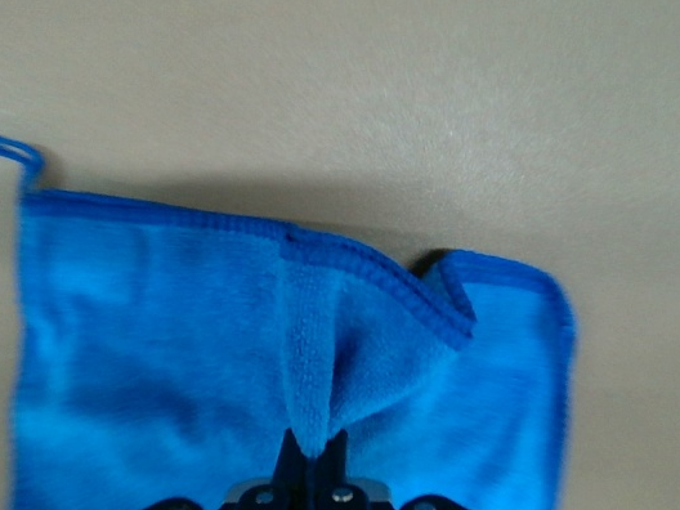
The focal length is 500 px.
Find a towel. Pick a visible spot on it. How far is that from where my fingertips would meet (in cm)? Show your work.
Where the fingertips would meet: pixel (315, 456), depth ~ 16.4 cm
Towel: pixel (192, 334), depth ~ 17.7 cm
Ahead = object depth - fingertip depth = 17.7 - 16.4 = 1.3 cm
Right of the fingertips ~ -4.5 cm
Down from the fingertips ~ -3.9 cm
Total distance = sqrt(ahead**2 + right**2 + down**2) = sqrt(1.3**2 + (-4.5)**2 + (-3.9)**2) = 6.1 cm
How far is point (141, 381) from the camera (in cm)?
18.1
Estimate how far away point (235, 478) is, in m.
0.184
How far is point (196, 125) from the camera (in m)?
0.168
